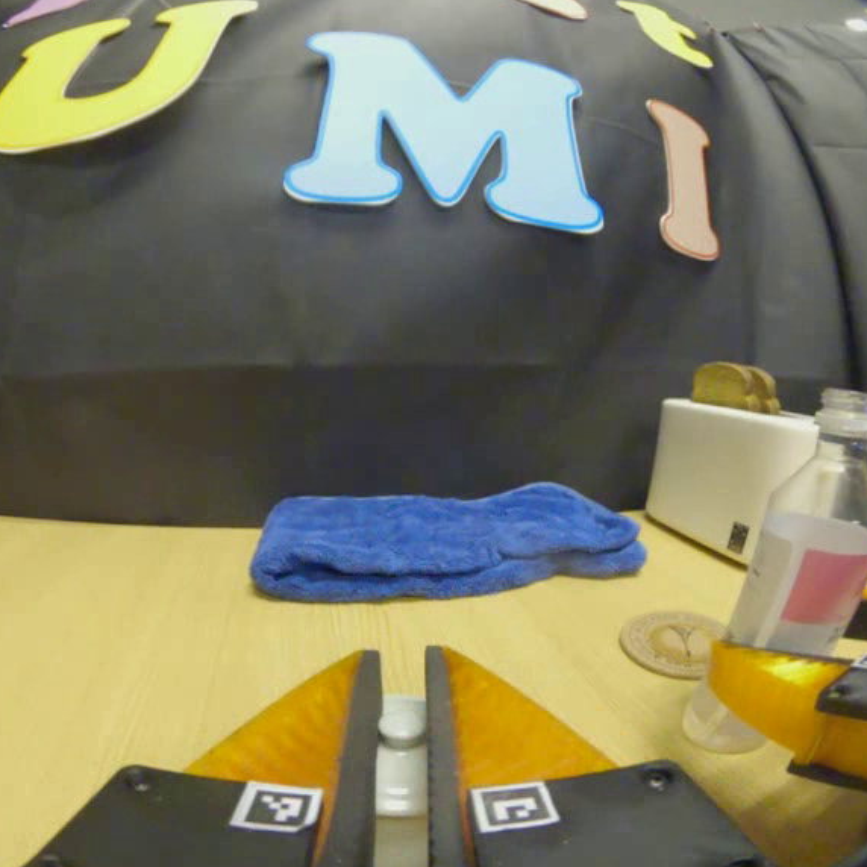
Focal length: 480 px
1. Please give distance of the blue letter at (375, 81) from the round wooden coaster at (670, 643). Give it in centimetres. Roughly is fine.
About 69 cm, straight-line.
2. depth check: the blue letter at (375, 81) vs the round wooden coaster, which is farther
The blue letter sits farther back.
